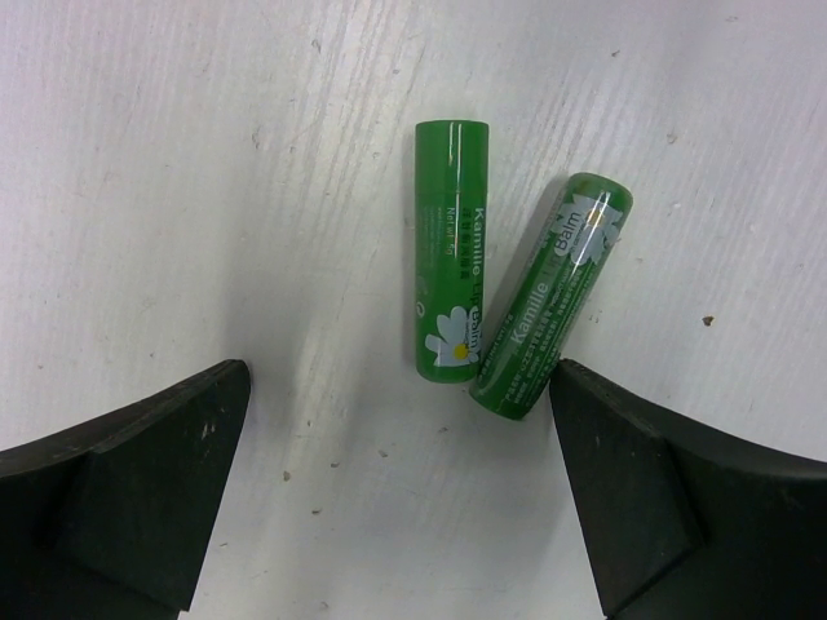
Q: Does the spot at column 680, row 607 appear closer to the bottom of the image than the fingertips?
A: yes
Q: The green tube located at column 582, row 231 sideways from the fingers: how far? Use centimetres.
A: 4.8cm to the right
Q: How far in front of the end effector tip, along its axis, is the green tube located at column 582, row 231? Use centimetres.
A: 1.6cm
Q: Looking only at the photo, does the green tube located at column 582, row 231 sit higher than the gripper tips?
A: yes
